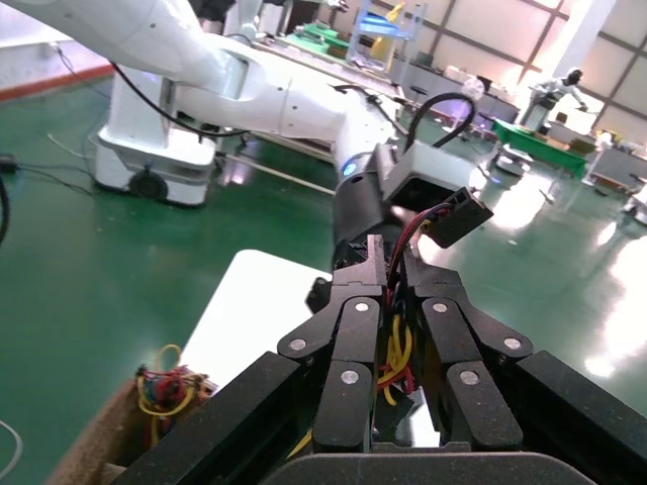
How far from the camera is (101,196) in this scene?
263.3 centimetres

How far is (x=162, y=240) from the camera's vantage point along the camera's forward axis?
8.054 ft

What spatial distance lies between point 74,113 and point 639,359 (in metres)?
4.42

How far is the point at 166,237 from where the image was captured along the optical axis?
8.152 feet

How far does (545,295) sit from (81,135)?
11.516 feet

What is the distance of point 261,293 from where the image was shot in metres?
1.03

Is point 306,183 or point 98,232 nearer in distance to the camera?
point 98,232

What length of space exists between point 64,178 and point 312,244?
1.49 m

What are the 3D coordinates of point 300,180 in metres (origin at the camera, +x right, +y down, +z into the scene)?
(-0.173, -0.496, 3.564)

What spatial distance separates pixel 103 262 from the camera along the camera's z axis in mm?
2189

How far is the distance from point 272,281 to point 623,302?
3.60 metres

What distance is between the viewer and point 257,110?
1.704 feet

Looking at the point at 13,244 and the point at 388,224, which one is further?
the point at 13,244

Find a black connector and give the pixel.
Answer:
(458, 216)

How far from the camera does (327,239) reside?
2.96 m

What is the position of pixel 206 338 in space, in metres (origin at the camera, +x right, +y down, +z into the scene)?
(-0.223, 0.186, 0.869)

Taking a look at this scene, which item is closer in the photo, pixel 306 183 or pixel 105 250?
pixel 105 250

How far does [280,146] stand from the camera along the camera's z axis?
405.8 cm
